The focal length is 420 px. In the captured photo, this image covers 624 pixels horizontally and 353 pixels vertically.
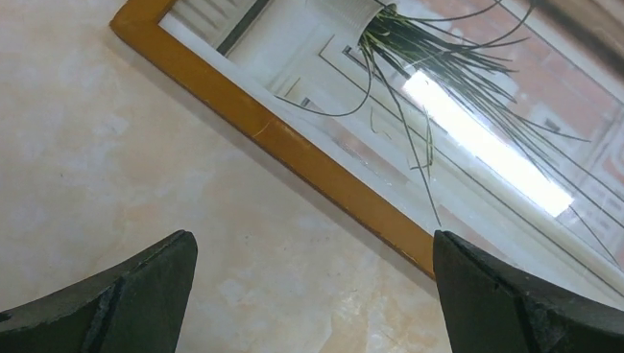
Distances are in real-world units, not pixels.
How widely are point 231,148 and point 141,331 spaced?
18.0cm

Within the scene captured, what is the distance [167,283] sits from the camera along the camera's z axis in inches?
4.78

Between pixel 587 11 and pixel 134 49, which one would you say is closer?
pixel 134 49

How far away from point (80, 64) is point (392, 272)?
24.5 cm

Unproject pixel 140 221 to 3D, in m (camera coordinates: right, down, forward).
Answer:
(-0.108, 0.028, 0.259)

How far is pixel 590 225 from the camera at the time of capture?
0.297 metres

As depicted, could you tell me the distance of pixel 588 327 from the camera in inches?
2.64

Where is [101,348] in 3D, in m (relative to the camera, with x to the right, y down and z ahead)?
(-0.043, 0.035, 0.083)

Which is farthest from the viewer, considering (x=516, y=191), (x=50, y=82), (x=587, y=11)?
(x=587, y=11)

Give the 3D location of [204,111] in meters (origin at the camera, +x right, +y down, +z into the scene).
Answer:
(-0.070, -0.042, 0.274)

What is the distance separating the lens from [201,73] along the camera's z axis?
0.884ft

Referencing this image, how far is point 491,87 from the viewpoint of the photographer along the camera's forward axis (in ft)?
0.998

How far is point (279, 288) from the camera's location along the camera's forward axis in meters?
0.264

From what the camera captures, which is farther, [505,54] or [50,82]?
[505,54]

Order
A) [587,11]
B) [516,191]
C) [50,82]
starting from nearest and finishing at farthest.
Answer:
[50,82]
[516,191]
[587,11]

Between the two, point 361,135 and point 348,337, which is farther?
point 361,135

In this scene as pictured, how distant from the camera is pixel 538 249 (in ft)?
0.951

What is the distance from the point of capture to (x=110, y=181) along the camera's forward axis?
260 mm

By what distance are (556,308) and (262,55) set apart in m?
0.246

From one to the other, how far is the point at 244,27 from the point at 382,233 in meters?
0.168

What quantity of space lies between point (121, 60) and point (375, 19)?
0.579 ft

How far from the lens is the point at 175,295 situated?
5.04 inches

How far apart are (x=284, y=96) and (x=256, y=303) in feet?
0.451
